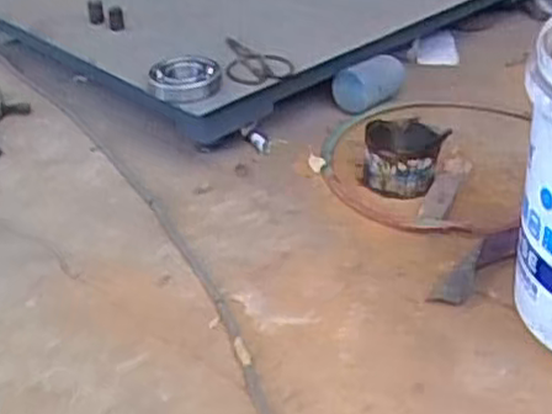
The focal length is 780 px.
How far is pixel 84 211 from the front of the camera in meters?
1.066

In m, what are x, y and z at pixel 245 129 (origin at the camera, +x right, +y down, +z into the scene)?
(-0.046, -0.117, 1.180)

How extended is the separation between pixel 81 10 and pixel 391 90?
1.882 ft

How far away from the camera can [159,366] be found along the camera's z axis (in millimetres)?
831

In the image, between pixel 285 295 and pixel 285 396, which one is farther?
pixel 285 295

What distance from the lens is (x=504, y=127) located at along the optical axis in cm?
125.3

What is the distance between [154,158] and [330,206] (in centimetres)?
30.0

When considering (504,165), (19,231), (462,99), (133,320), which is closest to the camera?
(133,320)

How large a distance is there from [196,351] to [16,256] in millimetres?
301

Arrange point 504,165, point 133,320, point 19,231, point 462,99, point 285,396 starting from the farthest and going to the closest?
point 462,99, point 504,165, point 19,231, point 133,320, point 285,396

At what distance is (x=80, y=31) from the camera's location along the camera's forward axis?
1.375 meters

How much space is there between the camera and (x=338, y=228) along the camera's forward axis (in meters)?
1.020

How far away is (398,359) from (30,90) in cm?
86.5

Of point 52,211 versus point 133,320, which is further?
point 52,211

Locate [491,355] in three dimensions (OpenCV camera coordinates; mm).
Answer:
(226, 156, 832)

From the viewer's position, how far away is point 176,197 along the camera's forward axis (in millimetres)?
1088

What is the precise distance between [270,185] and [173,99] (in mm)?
187

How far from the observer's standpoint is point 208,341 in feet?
2.786

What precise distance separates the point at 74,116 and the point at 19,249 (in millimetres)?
368

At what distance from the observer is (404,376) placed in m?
0.816

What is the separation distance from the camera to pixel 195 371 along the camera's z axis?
2.677ft

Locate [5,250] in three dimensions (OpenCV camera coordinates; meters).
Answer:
(-0.353, 0.057, 0.997)

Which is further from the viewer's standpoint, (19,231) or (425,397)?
(19,231)
